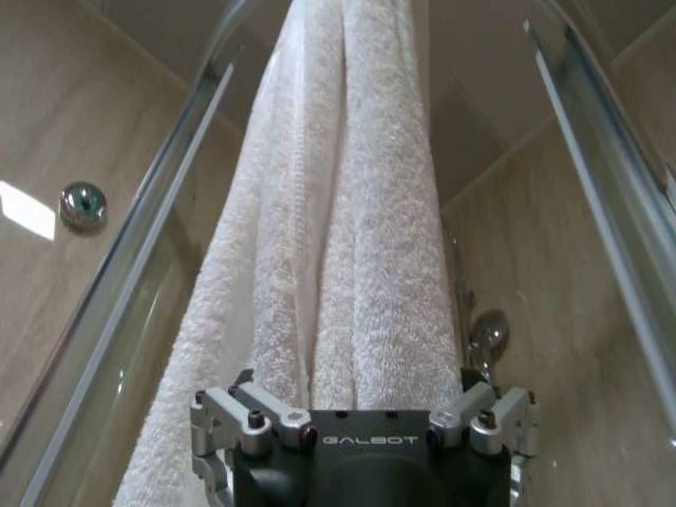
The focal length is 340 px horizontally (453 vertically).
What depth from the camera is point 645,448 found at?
25.29 inches

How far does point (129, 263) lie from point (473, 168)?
1077 mm

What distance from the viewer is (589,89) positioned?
1.629 feet

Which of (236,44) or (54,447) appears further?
(236,44)

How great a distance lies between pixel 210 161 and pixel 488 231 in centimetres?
88.5

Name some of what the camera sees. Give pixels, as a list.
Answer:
- towel (359, 210)

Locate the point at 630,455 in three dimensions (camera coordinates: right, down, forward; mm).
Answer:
(547, 281, 658)

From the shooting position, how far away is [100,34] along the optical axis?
99.0 cm

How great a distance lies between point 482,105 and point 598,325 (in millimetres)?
566

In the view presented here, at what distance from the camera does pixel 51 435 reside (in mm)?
311

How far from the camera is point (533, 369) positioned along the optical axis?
2.741 feet

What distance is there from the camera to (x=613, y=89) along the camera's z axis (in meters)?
0.476

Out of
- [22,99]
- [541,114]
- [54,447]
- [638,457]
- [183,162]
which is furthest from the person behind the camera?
[541,114]

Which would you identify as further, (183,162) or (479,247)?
(479,247)

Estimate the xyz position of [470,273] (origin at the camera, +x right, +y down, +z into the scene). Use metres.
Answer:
(0.408, 0.032, 1.103)

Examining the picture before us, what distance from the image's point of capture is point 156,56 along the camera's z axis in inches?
41.66

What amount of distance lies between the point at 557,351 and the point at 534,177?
1.378ft

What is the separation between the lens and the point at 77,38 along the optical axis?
3.095 feet
